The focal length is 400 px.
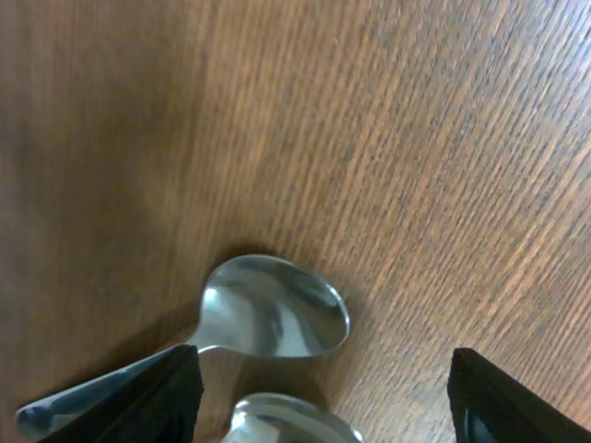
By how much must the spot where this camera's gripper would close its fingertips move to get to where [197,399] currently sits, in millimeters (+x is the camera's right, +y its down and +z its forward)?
(-29, 8, 2)

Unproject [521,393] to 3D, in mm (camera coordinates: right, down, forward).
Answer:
(39, 30, 67)

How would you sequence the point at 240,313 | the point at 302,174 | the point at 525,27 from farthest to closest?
the point at 240,313
the point at 302,174
the point at 525,27

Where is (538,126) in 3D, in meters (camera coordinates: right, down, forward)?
(0.065, -0.026, 0.102)

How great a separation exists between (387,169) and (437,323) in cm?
5.5

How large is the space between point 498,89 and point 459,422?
0.272 ft

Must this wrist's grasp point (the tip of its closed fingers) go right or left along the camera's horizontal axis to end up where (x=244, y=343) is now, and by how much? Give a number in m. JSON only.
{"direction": "left", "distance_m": 0.024}

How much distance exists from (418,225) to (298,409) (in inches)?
3.44

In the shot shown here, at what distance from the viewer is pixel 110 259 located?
0.503 feet

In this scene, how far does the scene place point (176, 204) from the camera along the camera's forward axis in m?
0.14

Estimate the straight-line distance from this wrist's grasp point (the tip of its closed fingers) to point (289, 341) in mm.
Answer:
51

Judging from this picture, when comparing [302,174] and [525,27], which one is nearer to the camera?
[525,27]

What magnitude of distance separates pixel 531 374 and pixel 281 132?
11.5 centimetres

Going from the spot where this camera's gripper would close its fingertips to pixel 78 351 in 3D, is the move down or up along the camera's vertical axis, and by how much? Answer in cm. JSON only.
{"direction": "down", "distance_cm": 2.1}

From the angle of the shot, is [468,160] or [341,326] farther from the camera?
[341,326]

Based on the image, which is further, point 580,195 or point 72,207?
point 72,207

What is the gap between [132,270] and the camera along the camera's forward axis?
153 mm

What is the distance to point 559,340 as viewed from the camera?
12.2 centimetres

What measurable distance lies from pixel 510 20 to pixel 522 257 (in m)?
0.07

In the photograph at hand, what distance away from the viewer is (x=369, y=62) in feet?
0.35

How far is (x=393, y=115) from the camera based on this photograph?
0.363ft

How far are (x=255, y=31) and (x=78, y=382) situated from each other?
0.546 feet

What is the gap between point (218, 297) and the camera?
145mm

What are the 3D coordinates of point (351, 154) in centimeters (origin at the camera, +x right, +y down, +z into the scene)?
(1.7, -2.0, 11.8)

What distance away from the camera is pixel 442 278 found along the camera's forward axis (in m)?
0.12

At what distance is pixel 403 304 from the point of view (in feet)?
0.43

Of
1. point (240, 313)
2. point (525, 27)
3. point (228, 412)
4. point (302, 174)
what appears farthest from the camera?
point (228, 412)
